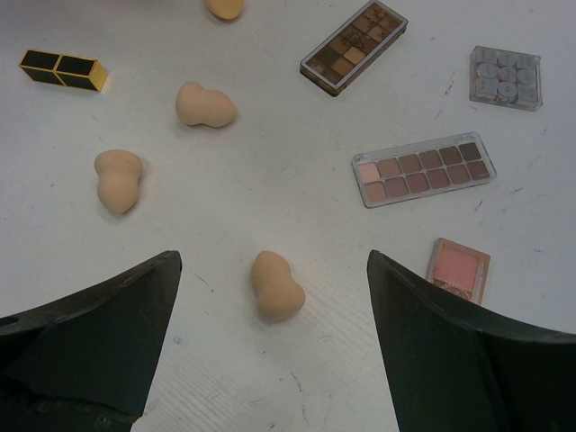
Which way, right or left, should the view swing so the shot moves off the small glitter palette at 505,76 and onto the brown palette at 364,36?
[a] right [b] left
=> [b] left
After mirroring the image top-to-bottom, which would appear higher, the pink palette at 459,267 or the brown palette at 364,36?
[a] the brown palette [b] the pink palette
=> [b] the pink palette
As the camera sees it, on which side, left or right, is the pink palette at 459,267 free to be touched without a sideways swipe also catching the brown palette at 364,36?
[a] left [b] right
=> [b] right
